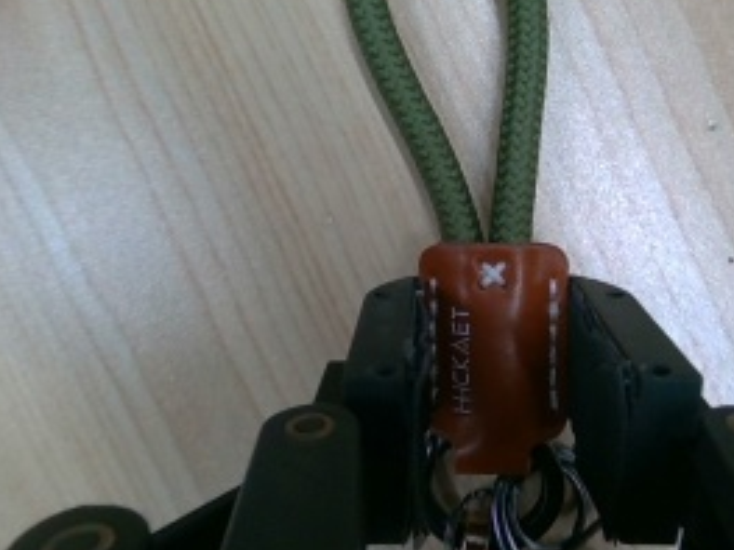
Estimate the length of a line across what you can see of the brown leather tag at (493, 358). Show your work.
Actual size ≈ 3.3 cm
Endpoints: (493, 244), (493, 473)
Size in pixels = 473 − 244 = 229 px
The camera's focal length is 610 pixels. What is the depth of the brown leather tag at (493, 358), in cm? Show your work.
Depth = focal length × actual size ÷ size in pixels = 610 × 3.3 ÷ 229 = 8.8 cm
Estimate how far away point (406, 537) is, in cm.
7.8
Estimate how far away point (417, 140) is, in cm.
10.6
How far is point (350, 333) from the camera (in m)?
0.113
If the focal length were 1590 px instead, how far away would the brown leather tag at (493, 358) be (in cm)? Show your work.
Depth = focal length × actual size ÷ size in pixels = 1590 × 3.3 ÷ 229 = 22.9 cm
